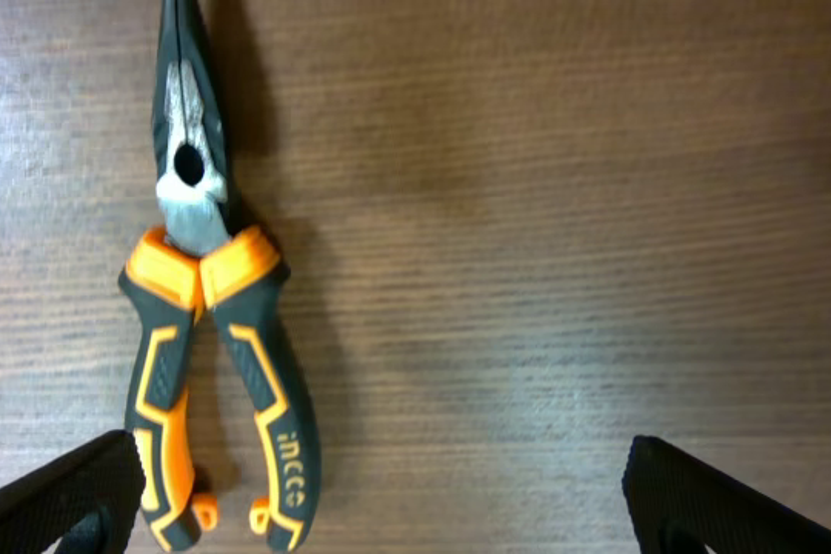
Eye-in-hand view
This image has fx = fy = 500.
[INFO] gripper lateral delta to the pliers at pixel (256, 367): left: 3.4 cm
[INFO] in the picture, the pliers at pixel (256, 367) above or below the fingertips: above
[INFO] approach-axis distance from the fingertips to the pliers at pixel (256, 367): 3.9 cm
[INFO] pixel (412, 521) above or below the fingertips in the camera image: below
